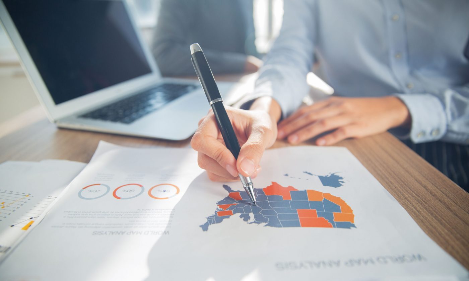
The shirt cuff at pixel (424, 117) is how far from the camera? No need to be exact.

It's 37 cm away.

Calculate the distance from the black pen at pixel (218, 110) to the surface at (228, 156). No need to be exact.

Roughly 4 cm in a straight line.

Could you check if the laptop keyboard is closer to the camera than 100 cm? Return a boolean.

True

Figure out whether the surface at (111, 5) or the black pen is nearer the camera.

The closer one is the black pen.

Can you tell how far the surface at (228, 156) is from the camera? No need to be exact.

I'd say 26 cm.

